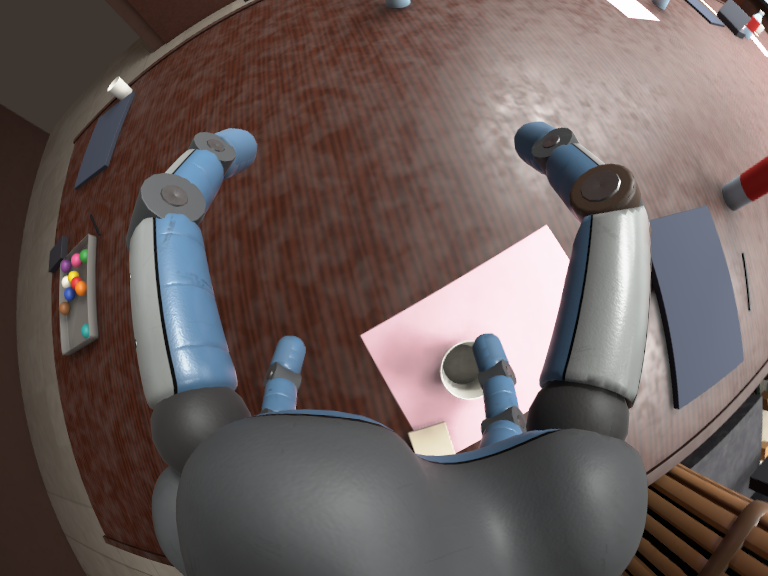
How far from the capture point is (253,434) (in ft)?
0.105

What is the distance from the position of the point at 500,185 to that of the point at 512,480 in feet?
1.714

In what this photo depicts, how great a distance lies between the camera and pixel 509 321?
0.446 m

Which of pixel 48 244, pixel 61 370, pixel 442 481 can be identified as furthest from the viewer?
pixel 48 244

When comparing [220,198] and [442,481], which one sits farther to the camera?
[220,198]

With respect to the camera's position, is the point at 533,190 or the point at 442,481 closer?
the point at 442,481

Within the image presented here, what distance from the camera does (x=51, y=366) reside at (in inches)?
63.76

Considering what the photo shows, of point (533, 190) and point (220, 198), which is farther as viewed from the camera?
point (220, 198)

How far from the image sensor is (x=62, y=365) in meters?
0.607

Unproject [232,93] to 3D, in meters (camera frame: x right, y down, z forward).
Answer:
(-0.399, -0.512, 0.630)

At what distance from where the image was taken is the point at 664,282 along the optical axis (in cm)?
39.3

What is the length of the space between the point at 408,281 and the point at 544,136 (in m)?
0.384

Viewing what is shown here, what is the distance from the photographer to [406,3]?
590mm

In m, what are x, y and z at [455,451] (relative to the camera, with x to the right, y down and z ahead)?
(0.111, 0.255, 0.425)

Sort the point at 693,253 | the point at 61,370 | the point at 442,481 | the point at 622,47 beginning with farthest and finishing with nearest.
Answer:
1. the point at 61,370
2. the point at 622,47
3. the point at 693,253
4. the point at 442,481

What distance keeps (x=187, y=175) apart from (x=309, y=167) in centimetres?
51.2

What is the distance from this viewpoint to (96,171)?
68.8 centimetres

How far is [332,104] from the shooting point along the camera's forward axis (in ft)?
1.856

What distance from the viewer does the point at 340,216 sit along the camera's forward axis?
51.8 cm

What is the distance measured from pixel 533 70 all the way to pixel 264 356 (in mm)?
817

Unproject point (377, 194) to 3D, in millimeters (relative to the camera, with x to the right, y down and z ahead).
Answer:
(-11, -161, 514)

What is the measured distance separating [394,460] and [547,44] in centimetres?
89.9

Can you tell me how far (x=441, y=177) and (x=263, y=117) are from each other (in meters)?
0.432
